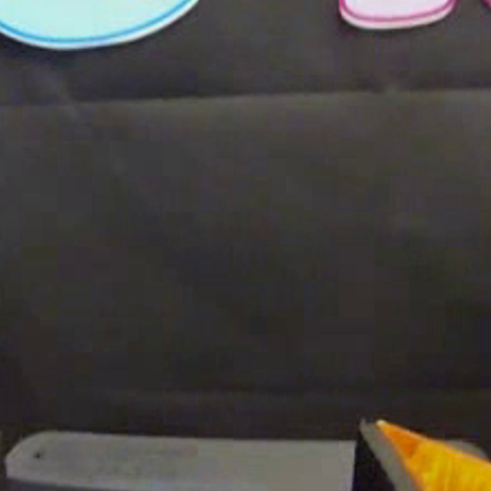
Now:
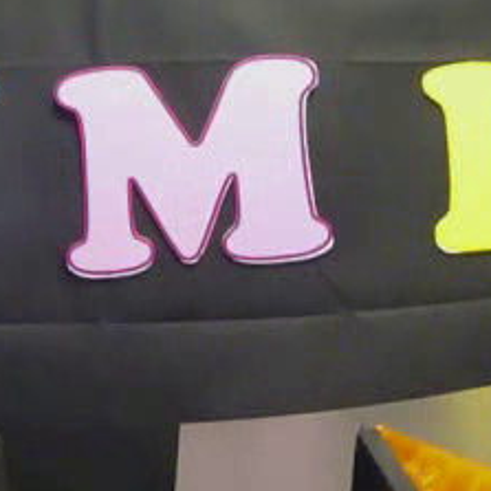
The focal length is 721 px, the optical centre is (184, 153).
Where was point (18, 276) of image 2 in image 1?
[274, 28]
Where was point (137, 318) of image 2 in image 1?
[433, 84]
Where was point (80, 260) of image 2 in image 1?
[357, 3]
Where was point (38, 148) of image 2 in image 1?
out of view
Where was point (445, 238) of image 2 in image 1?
out of view
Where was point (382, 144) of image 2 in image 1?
out of view
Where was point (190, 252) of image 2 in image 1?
out of view
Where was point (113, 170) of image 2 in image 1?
out of view
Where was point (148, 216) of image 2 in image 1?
out of view
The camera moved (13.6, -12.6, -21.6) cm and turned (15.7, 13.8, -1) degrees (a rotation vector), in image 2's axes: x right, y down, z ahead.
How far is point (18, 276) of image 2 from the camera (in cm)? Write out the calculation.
Same point in image 1: (274, 28)
Lens distortion: too large to triangulate
Depth by eye ≈ 90.2 cm
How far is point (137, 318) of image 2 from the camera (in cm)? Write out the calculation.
Same point in image 1: (433, 84)
Lens distortion: too large to triangulate
Depth by eye ≈ 90.1 cm
